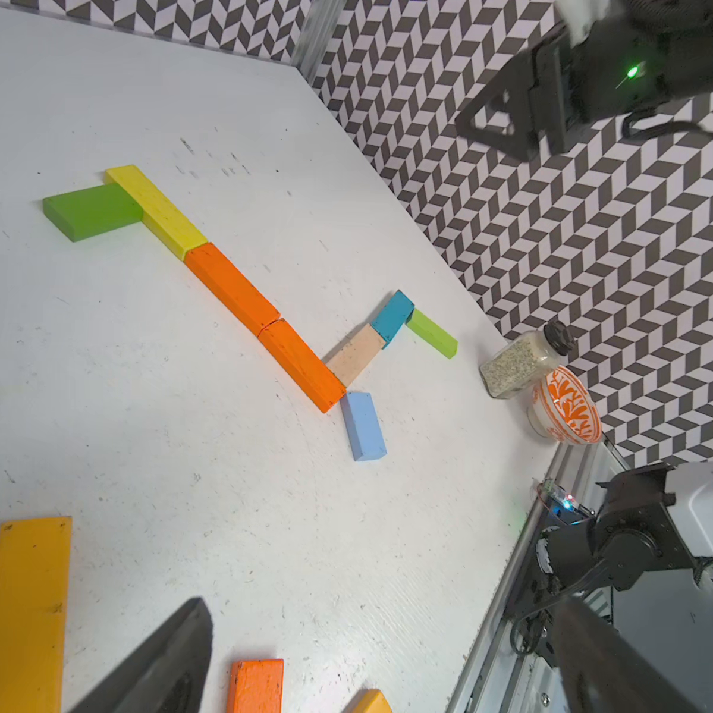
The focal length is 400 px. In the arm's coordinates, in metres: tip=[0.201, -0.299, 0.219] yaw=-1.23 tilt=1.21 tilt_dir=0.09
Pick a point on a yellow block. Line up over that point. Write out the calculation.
Yellow block: at (20, 687)
Going straight down, the gripper lands at: (176, 666)
Offset right in the image: about -0.069 m
Offset up in the image: about -0.011 m
Image right, in the arm's axes = (cos(yaw), sin(yaw)) = (cos(-1.23), sin(-1.23)) = (0.334, -0.942)
Image up, in the arm's axes = (-sin(yaw), cos(yaw)) = (0.942, 0.334)
Move = offset right * image right + offset up * image up = -0.069 * (0.334, -0.942) + (-0.011) * (0.942, 0.334) = (-0.033, 0.061) m
Target = tip + move = (0.201, -0.299) + (-0.033, 0.061) = (0.168, -0.238) m
Length of the move = sqrt((-0.033)^2 + 0.061^2) = 0.069 m
Lined up to begin with (within 0.02 m)? 0.069 >= 0.02, so no
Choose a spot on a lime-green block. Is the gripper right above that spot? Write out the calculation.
Lime-green block: at (421, 324)
Going straight down, the gripper lands at: (176, 666)
Offset right in the image: about 0.208 m
Offset up in the image: about 0.352 m
Image right, in the arm's axes = (cos(yaw), sin(yaw)) = (cos(-1.23), sin(-1.23)) = (0.334, -0.942)
Image up, in the arm's axes = (-sin(yaw), cos(yaw)) = (0.942, 0.334)
Move = offset right * image right + offset up * image up = 0.208 * (0.334, -0.942) + 0.352 * (0.942, 0.334) = (0.401, -0.078) m
Target = tip + move = (0.201, -0.299) + (0.401, -0.078) = (0.602, -0.377) m
Length of the move = sqrt(0.401^2 + (-0.078)^2) = 0.409 m
Lined up (within 0.02 m)? 0.409 >= 0.02, so no
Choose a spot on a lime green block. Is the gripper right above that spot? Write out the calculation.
Lime green block: at (91, 211)
Going straight down, the gripper lands at: (176, 666)
Offset right in the image: about -0.143 m
Offset up in the image: about 0.272 m
Image right, in the arm's axes = (cos(yaw), sin(yaw)) = (cos(-1.23), sin(-1.23)) = (0.334, -0.942)
Image up, in the arm's axes = (-sin(yaw), cos(yaw)) = (0.942, 0.334)
Move = offset right * image right + offset up * image up = -0.143 * (0.334, -0.942) + 0.272 * (0.942, 0.334) = (0.208, 0.226) m
Target = tip + move = (0.201, -0.299) + (0.208, 0.226) = (0.409, -0.073) m
Length of the move = sqrt(0.208^2 + 0.226^2) = 0.307 m
Lined up (within 0.02 m)? 0.307 >= 0.02, so no
